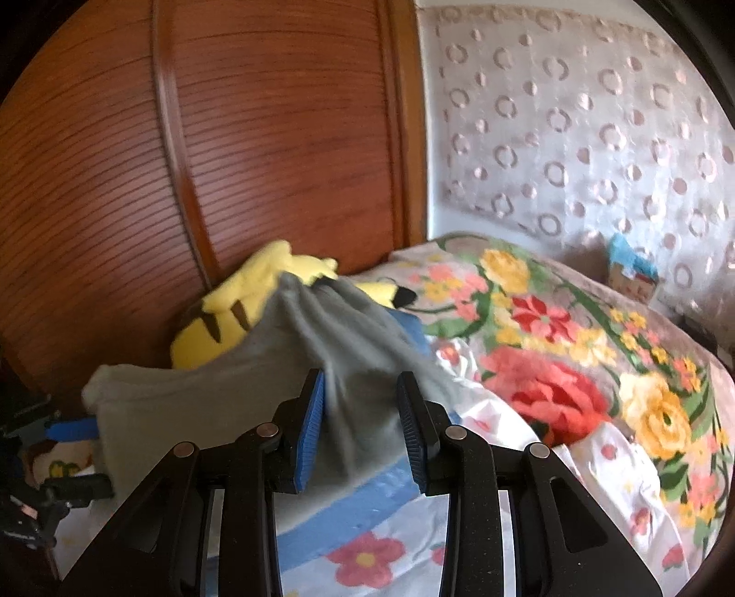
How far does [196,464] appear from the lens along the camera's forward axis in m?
0.061

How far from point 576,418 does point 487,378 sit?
23.4cm

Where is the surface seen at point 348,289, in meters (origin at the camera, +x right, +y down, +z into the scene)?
(-0.007, -0.010, 0.185)

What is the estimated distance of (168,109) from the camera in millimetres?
386

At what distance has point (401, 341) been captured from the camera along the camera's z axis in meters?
0.149

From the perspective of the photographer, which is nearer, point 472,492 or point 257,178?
point 472,492

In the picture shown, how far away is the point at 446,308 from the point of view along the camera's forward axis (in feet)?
2.454

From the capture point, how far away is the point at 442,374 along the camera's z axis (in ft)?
0.444

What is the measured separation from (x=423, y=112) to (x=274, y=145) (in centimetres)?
143.7

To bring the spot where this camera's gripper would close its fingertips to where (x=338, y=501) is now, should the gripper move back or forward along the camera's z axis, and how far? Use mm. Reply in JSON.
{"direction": "back", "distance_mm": 20}

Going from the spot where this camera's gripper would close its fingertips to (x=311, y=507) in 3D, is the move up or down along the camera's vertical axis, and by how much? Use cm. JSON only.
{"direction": "down", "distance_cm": 5.2}

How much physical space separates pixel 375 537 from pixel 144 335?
2.355 ft

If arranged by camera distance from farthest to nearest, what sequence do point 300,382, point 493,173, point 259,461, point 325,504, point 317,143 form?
point 493,173, point 317,143, point 300,382, point 325,504, point 259,461

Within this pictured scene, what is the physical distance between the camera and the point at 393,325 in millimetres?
163

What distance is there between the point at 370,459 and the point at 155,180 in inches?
26.94

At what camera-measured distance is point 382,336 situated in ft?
0.487

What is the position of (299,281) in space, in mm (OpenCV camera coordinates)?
(-39, -15, 180)

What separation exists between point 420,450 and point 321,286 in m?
0.133

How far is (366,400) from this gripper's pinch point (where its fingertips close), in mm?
9

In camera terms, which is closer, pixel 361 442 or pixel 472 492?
pixel 472 492

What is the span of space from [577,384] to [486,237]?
2.375 feet

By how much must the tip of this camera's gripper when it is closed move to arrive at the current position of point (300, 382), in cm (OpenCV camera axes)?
(-3.0, 0.2, 0.5)

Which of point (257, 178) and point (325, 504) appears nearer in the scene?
point (325, 504)

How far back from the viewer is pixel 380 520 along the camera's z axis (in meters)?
0.157

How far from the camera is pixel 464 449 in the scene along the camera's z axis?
0.069m

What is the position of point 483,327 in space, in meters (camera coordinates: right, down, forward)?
(0.331, 0.060, 0.703)

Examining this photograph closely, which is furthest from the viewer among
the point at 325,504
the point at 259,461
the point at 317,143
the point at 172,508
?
the point at 317,143
